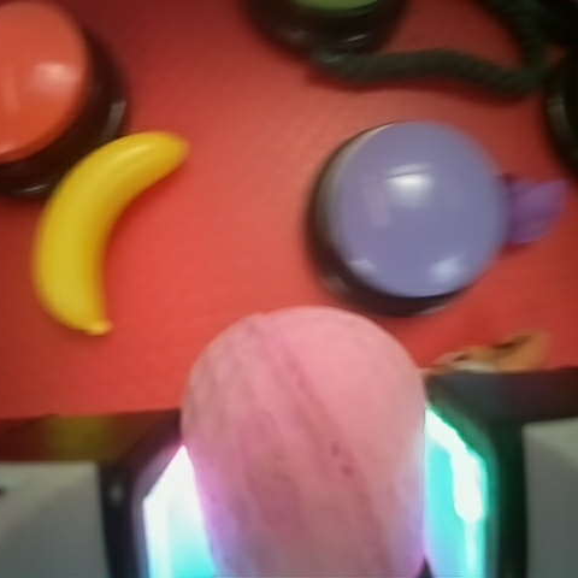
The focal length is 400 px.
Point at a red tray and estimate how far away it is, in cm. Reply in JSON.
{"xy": [206, 252], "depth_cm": 18.2}
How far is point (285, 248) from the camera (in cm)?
18.6
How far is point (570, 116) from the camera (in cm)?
19.4
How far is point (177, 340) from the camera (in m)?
0.178
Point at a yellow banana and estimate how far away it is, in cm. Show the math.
Pixel: (86, 204)
Edges: (56, 318), (136, 133)
Size in the image = √((136 − 56)² + (318 − 133)²) = 202 px
True size ≈ 8.3 cm
Depth = focal length × true size ÷ size in the image = 400 × 8.3 ÷ 202 = 16.4 cm
